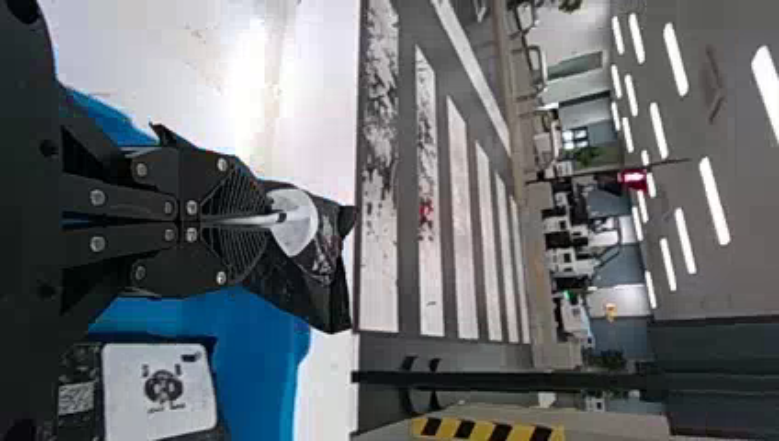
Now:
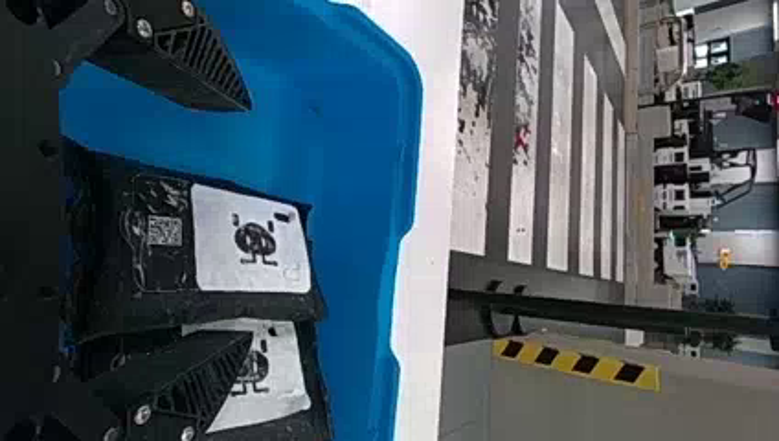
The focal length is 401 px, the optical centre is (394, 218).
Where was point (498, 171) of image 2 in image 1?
[406, 248]
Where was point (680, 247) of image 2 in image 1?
[574, 305]
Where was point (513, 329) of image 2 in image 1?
[431, 405]
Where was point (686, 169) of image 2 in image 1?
[569, 235]
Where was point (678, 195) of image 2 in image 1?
[566, 258]
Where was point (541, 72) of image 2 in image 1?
[439, 156]
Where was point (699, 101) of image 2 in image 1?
[571, 178]
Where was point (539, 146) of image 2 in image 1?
[442, 222]
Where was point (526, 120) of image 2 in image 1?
[428, 199]
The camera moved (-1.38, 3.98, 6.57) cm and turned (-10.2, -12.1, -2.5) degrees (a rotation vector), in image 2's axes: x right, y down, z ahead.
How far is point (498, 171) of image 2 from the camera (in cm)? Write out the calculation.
Same point in image 1: (406, 248)
Lens distortion: small
Corrected for the turn = (406, 248) rotated by (10.2, 12.1, 2.5) degrees = (493, 178)
Shift in y = 178 - 171 = 7 px, too small to triangulate
Depth by eye ≈ 236.5 cm
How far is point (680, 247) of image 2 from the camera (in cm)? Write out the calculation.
Same point in image 1: (574, 305)
Lens distortion: small
Corrected for the turn = (574, 305) rotated by (10.2, 12.1, 2.5) degrees = (679, 249)
Shift in y = 249 - 247 = 2 px, too small to triangulate
Depth by eye ≈ 636.7 cm
